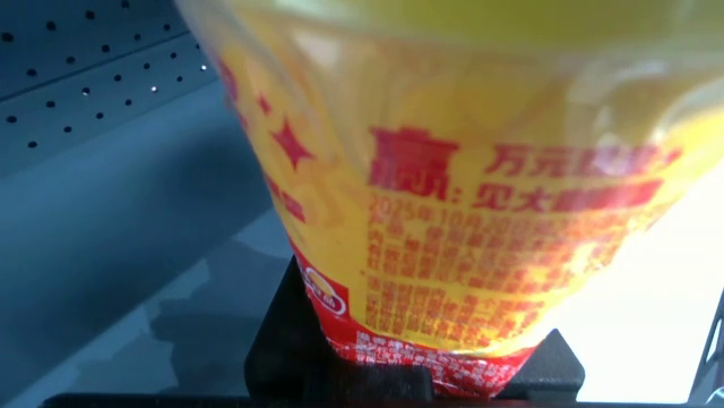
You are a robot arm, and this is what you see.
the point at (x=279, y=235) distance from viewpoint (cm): 36.6
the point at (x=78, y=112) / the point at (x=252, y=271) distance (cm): 18.9
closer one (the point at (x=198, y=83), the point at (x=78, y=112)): point at (x=78, y=112)
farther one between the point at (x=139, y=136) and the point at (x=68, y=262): point at (x=139, y=136)
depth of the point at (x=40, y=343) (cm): 26.8
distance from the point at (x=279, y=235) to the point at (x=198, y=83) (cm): 16.7
